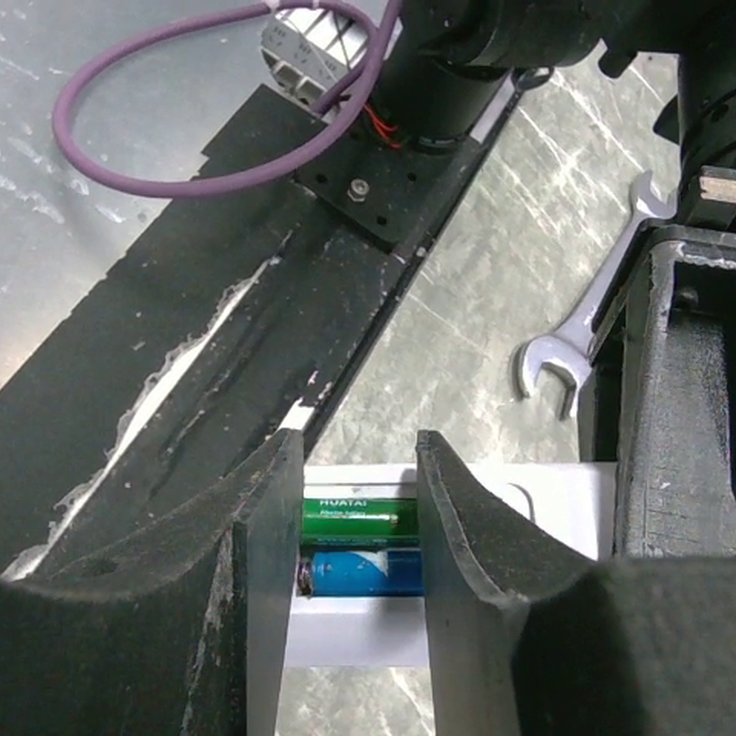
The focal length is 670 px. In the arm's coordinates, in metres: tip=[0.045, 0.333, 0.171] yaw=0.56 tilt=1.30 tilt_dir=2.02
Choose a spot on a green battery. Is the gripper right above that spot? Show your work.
Green battery: at (345, 522)
Spot straight below the gripper: (352, 451)
Offset right in the image ≈ -0.002 m
Offset up in the image ≈ -0.016 m
Image right, in the arm's axes = (cos(yaw), sin(yaw)) = (cos(0.56), sin(0.56)) = (0.847, 0.531)
Image up, in the arm's axes = (-sin(yaw), cos(yaw)) = (-0.531, 0.847)
Move = offset right × image right + offset up × image up = -0.002 × (0.847, 0.531) + (-0.016) × (-0.531, 0.847) = (0.007, -0.015) m
Goal = tip + move = (0.045, 0.333) + (0.007, -0.015) = (0.052, 0.318) m
Length of the move = √(0.007² + (-0.015)²) = 0.017 m
Lined up (within 0.02 m)? 0.017 < 0.02, so yes
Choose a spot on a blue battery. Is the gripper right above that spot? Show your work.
Blue battery: at (345, 574)
Spot straight below the gripper: (352, 451)
Offset right in the image ≈ -0.001 m
Offset up in the image ≈ -0.026 m
Image right, in the arm's axes = (cos(yaw), sin(yaw)) = (cos(0.56), sin(0.56)) = (0.847, 0.531)
Image up, in the arm's axes = (-sin(yaw), cos(yaw)) = (-0.531, 0.847)
Move = offset right × image right + offset up × image up = -0.001 × (0.847, 0.531) + (-0.026) × (-0.531, 0.847) = (0.013, -0.023) m
Goal = tip + move = (0.045, 0.333) + (0.013, -0.023) = (0.058, 0.310) m
Length of the move = √(0.013² + (-0.023)²) = 0.026 m
Lined up (within 0.02 m)? 0.026 ≥ 0.02, so no
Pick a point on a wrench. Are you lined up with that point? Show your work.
Wrench: at (554, 351)
Spot straight below the gripper: (352, 451)
Offset right in the image ≈ 0.170 m
Offset up in the image ≈ 0.118 m
Image right, in the arm's axes = (cos(yaw), sin(yaw)) = (cos(0.56), sin(0.56)) = (0.847, 0.531)
Image up, in the arm's axes = (-sin(yaw), cos(yaw)) = (-0.531, 0.847)
Move = offset right × image right + offset up × image up = 0.170 × (0.847, 0.531) + 0.118 × (-0.531, 0.847) = (0.081, 0.190) m
Goal = tip + move = (0.045, 0.333) + (0.081, 0.190) = (0.126, 0.523) m
Length of the move = √(0.081² + 0.190²) = 0.207 m
Lined up (within 0.02 m)? 0.207 ≥ 0.02, so no
